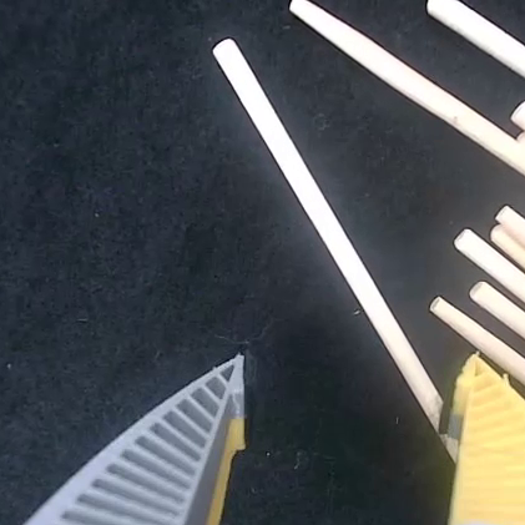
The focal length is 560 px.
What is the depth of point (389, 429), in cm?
14.9
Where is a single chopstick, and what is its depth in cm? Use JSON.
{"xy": [324, 226], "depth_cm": 14.4}
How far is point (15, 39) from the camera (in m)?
0.136
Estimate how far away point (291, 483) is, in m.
0.148
